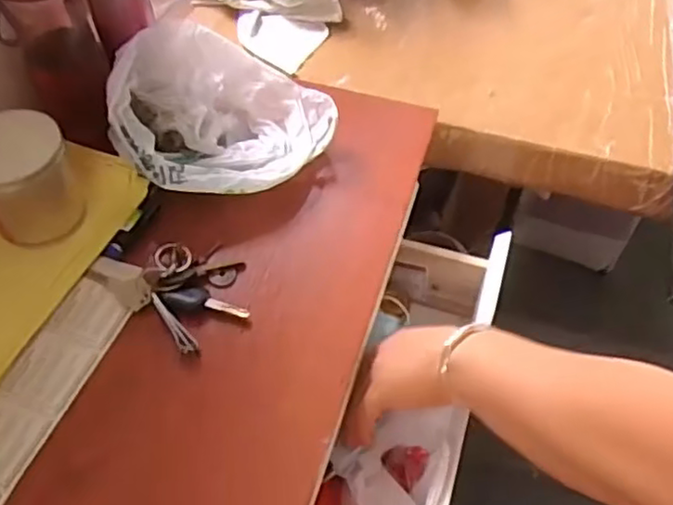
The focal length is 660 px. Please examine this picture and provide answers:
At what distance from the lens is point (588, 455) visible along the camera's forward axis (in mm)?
374

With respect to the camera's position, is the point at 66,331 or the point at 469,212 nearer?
the point at 66,331

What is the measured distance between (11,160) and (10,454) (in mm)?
214

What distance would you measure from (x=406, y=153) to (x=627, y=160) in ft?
0.837

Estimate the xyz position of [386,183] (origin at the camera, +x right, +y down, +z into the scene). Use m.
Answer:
(0.046, -0.064, 0.609)

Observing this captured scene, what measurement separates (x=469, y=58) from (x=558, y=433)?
21.46 inches

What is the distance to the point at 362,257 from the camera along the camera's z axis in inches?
22.50

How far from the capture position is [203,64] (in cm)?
60.6

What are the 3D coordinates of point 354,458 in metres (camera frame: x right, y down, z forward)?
(0.015, 0.177, 0.568)

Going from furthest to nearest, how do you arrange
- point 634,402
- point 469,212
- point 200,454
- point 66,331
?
point 469,212 > point 66,331 > point 200,454 > point 634,402

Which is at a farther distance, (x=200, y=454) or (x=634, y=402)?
(x=200, y=454)

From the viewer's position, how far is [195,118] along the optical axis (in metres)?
0.586

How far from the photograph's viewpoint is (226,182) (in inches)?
22.31

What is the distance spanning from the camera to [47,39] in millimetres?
577

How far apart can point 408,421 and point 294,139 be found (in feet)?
0.921

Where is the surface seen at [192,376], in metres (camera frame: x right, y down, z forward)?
(-0.109, 0.094, 0.497)

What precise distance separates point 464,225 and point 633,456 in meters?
1.054

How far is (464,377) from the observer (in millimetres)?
467

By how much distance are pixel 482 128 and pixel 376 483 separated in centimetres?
39.7

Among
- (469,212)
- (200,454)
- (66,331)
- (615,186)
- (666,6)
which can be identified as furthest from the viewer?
(469,212)

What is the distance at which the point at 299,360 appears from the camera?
1.693 feet

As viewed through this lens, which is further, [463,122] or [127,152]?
[463,122]

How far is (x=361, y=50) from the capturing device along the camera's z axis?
800 millimetres
